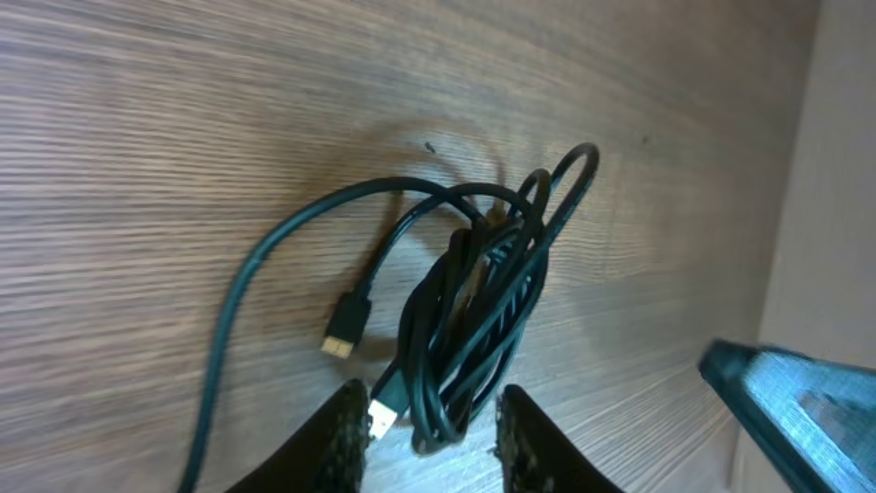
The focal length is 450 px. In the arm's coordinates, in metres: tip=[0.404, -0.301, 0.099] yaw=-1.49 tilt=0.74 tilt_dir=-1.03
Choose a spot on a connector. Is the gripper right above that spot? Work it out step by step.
Connector: pixel (345, 329)
Where the gripper would land: (264, 298)
Gap right in the image ≈ 0.033 m
Gap up in the image ≈ -0.018 m
Image right, in the arm's axes = (cos(yaw), sin(yaw)) = (cos(-1.49), sin(-1.49)) = (0.081, -0.997)
Image up, in the arm's axes = (-sin(yaw), cos(yaw)) = (0.997, 0.081)
Move = gap right × image right + gap up × image up = 0.033 × (0.081, -0.997) + (-0.018) × (0.997, 0.081) = (-0.015, -0.034) m
Goal = tip + move = (0.404, -0.301) + (-0.015, -0.034) = (0.389, -0.335) m
Length of the move = √((-0.015)² + (-0.034)²) = 0.037 m
Lined up (within 0.02 m)? 0.037 ≥ 0.02, so no
